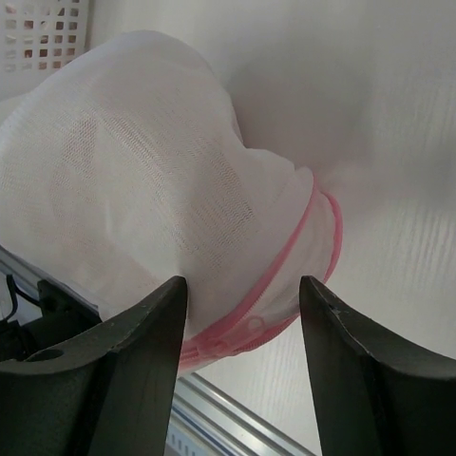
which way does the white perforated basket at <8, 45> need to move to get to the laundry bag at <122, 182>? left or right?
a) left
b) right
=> b
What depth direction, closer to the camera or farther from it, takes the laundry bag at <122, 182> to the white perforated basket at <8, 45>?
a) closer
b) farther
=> b
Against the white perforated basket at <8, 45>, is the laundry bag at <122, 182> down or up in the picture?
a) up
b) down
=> b
